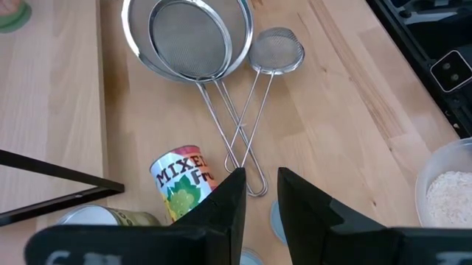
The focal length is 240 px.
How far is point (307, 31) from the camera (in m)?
0.393
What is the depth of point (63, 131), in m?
0.305
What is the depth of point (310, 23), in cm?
39.9
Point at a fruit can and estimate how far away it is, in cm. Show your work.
Location: (186, 183)
Edges: (160, 192), (209, 168)
Size in the image = sqrt((209 - 160)**2 + (192 - 168)**2) = 55 px
Real size ~ 5.9 cm
Distance = focal length * real size / size in the image = 240 * 5.9 / 55 = 25.7 cm
